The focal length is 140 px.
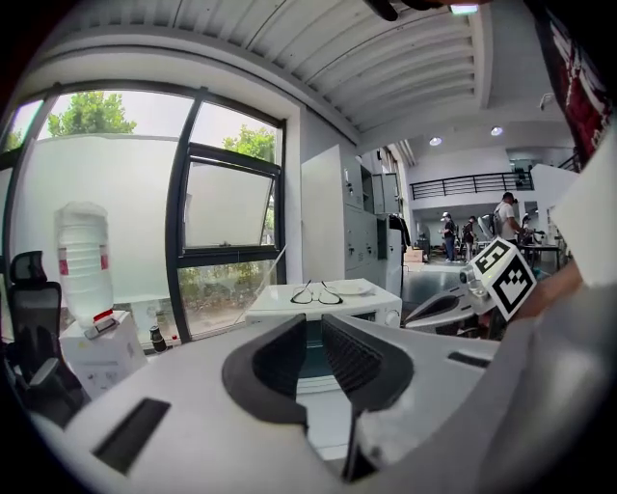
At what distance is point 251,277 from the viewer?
1.313 metres

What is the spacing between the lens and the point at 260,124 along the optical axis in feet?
4.206

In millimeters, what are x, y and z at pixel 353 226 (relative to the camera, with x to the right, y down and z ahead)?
(298, -120, 1000)

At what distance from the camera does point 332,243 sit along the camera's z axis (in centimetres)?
98.4

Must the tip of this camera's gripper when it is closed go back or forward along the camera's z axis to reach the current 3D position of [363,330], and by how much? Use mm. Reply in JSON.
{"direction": "back", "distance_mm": 42}

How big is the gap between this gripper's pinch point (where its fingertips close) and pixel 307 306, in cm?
26.7

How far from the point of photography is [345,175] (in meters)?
0.949

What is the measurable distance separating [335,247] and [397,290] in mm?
1414

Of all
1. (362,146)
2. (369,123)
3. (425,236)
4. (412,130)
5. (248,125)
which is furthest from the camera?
(425,236)

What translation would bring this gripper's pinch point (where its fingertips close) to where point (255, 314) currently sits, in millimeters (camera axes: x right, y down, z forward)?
(-142, 119, 211)

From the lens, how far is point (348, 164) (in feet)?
3.251

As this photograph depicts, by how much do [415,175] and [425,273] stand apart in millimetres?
4386

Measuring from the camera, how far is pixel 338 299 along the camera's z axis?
375mm

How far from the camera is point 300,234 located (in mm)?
1215

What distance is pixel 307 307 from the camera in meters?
0.351

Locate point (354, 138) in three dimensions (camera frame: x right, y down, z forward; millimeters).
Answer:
(650, -1580, 1868)

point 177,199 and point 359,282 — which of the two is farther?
point 177,199

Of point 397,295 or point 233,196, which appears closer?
point 233,196

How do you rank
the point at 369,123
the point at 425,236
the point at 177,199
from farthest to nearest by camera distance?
the point at 425,236 → the point at 369,123 → the point at 177,199

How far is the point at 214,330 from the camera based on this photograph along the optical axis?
1.011 meters

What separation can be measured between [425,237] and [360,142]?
15.236ft

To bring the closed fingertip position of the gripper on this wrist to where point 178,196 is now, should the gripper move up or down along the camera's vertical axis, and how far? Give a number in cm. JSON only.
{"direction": "up", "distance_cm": 37.6}

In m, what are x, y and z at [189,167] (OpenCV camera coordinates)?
(-0.955, -0.597, 0.868)

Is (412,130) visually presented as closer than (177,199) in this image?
No

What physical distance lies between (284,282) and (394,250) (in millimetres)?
1317

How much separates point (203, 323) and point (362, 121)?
3043 mm

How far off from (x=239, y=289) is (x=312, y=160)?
4.278 ft
